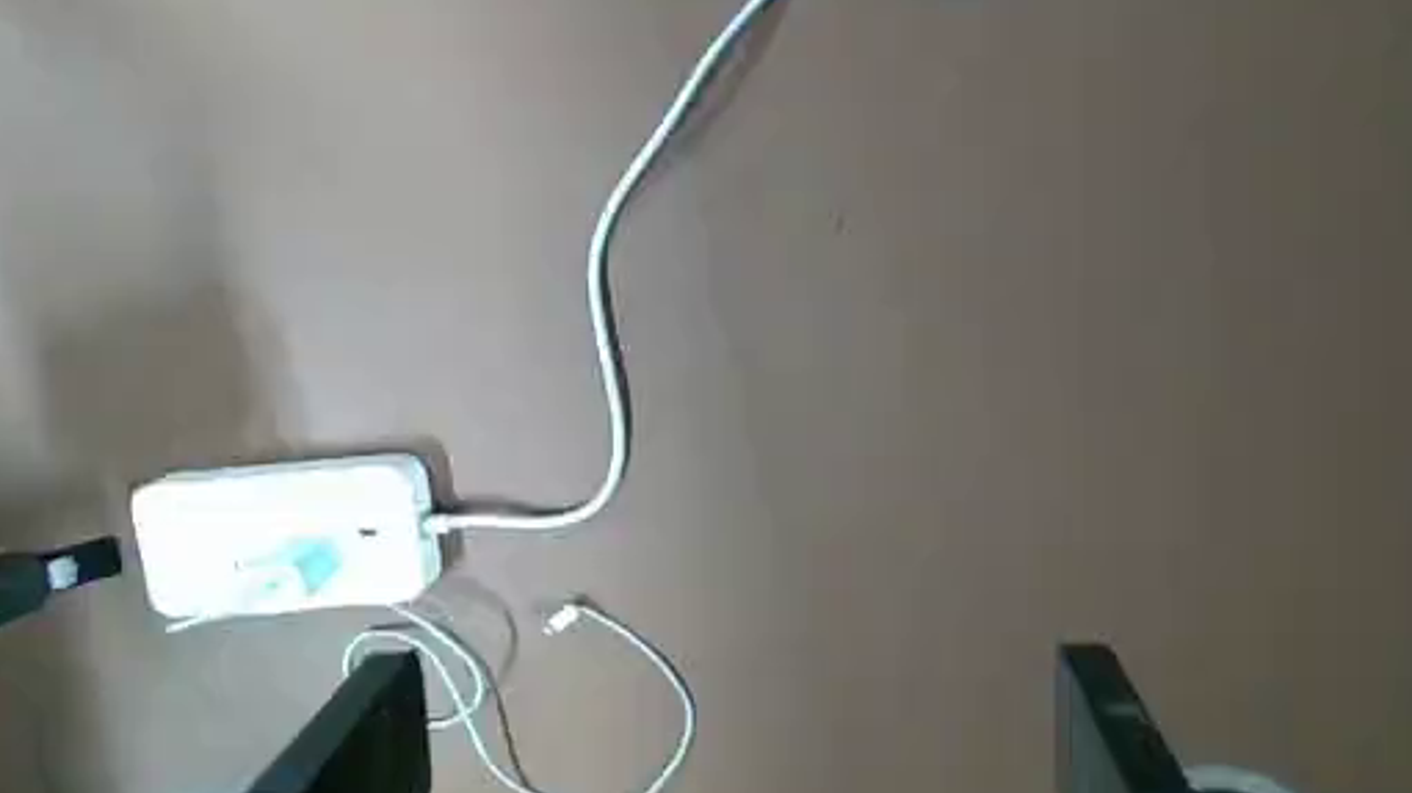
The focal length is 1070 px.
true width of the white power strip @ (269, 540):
3.7 in
